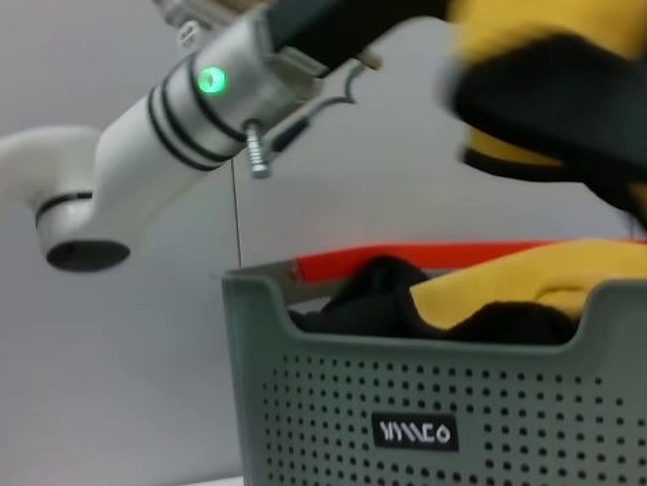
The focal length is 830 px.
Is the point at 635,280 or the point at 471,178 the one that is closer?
the point at 635,280

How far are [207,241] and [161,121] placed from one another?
28.1 cm

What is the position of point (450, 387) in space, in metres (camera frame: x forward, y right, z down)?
(0.467, 0.072, 0.082)

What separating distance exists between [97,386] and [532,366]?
1.334 ft

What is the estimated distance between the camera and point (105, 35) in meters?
0.694

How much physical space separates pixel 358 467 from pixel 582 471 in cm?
13.9

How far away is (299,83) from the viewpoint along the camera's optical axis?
42.9 cm

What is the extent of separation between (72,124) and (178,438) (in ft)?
0.907

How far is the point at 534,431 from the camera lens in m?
0.443

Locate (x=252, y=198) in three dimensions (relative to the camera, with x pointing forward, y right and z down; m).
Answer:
(0.732, -0.062, -0.038)

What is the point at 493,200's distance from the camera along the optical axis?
2.559 feet

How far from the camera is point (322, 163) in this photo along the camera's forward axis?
2.440 feet

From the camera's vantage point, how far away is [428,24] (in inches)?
29.59

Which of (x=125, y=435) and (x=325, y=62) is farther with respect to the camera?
(x=125, y=435)

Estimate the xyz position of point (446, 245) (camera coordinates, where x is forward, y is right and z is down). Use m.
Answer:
(0.738, 0.110, 0.002)

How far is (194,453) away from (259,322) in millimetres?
229

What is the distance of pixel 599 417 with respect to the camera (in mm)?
429

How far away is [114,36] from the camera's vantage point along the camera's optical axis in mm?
696

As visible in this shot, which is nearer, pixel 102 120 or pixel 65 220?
pixel 65 220

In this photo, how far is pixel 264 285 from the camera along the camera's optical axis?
0.542 meters

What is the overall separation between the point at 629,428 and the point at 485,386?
77mm
